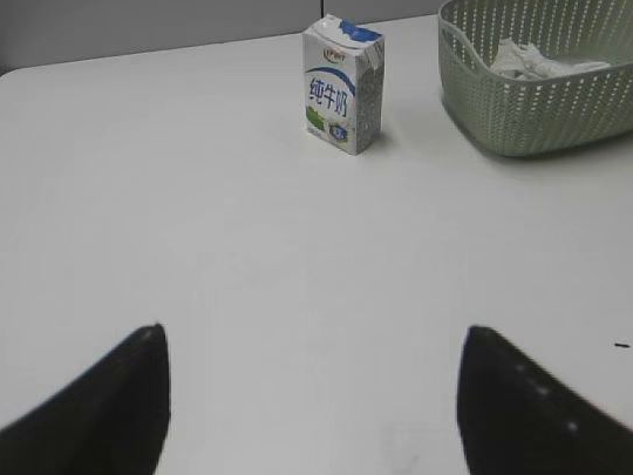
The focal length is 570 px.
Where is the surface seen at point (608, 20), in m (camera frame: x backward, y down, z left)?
(-0.591, -0.220, -0.296)

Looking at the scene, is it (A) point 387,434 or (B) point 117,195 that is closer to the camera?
(A) point 387,434

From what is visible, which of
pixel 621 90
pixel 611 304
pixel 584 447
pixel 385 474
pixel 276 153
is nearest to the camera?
pixel 584 447

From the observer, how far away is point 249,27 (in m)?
0.69

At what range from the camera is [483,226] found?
1.542 feet

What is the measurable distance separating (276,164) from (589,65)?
34.7cm

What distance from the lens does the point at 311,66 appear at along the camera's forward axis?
50.7 cm

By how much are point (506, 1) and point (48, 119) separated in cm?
48.9

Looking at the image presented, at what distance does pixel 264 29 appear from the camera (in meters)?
0.70

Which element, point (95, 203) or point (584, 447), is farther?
point (95, 203)

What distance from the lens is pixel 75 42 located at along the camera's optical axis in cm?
66.1

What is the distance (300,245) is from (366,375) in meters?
0.12

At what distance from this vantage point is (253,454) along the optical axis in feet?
1.16

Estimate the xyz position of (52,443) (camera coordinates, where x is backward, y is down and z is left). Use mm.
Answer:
(-76, 27, 35)

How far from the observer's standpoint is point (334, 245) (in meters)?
0.46

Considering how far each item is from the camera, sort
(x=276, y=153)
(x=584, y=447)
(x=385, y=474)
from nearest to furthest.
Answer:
(x=584, y=447) → (x=385, y=474) → (x=276, y=153)

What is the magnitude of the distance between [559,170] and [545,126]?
47 mm

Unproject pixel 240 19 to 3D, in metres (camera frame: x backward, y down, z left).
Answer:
(-0.681, -0.261, 0.091)

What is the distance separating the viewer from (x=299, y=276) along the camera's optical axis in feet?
1.46

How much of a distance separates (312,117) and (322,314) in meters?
0.21

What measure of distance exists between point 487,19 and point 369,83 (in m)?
0.18

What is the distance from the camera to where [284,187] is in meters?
0.51

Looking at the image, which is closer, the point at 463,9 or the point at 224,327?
the point at 224,327
